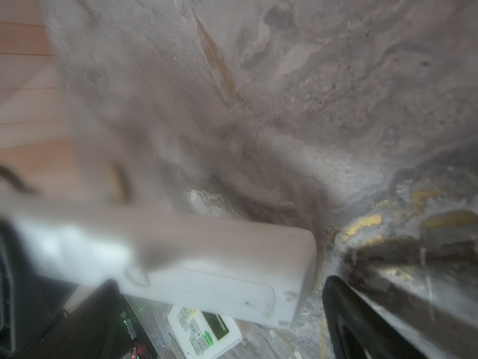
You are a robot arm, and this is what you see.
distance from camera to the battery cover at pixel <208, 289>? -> Around 94 millimeters
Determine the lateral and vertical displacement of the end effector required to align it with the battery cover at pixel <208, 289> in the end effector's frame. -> Left 4 millimeters, up 1 millimeter
